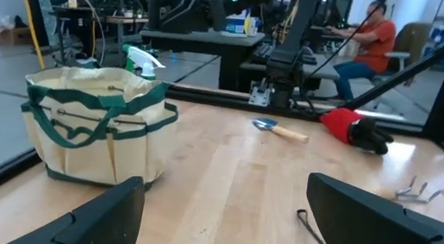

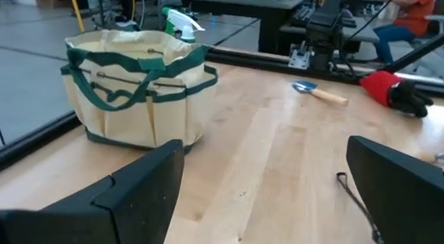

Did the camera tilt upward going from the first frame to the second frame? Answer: No.
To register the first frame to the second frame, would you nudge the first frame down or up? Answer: Up.
